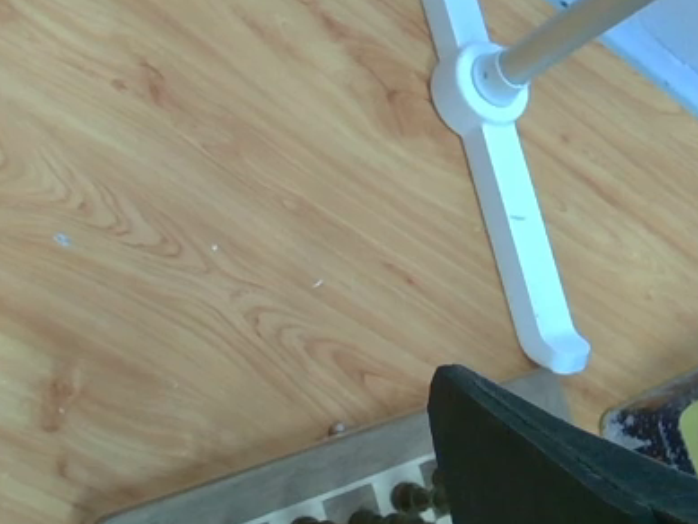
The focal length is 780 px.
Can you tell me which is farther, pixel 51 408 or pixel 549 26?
pixel 549 26

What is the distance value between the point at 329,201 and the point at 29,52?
0.613 ft

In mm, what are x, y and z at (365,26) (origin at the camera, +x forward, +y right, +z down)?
(509, 8, -151)

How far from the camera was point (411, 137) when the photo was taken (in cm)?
50.6

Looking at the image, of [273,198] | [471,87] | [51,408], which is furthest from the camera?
[471,87]

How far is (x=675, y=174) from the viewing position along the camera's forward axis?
631 mm

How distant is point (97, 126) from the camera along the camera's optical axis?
395 millimetres

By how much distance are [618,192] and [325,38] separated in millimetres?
244

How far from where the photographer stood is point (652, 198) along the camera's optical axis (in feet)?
2.006

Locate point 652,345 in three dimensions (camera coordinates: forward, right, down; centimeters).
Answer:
(57.3, 20.3, 5.7)

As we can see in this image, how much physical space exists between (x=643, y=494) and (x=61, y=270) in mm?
328

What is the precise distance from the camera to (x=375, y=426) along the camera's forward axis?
41.5 centimetres

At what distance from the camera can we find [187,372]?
389mm

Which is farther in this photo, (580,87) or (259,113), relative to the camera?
(580,87)

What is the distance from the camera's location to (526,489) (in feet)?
0.354

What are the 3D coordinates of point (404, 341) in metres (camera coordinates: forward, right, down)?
(0.465, 0.030, 0.047)

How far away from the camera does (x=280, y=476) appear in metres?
0.376

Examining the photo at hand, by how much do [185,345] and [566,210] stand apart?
29.4cm

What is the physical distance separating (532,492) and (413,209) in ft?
1.284

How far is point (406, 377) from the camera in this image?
18.10 inches

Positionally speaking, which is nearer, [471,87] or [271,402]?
[271,402]

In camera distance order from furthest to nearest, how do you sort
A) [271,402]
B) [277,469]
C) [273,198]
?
[273,198] → [271,402] → [277,469]

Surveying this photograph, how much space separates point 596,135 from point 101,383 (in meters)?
0.404
